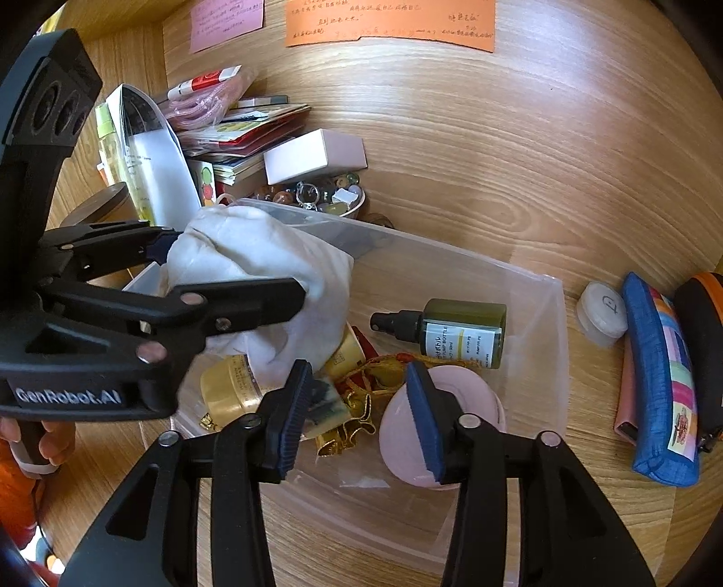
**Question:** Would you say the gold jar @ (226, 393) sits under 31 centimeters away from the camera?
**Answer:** yes

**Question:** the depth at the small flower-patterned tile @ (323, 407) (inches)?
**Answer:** 4.9 inches

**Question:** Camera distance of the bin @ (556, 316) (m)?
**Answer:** 0.123 meters

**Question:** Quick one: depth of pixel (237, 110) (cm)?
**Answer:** 21.3 centimeters

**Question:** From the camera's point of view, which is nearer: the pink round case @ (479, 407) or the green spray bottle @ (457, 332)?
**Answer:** the pink round case

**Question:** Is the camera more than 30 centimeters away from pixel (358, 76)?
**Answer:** no

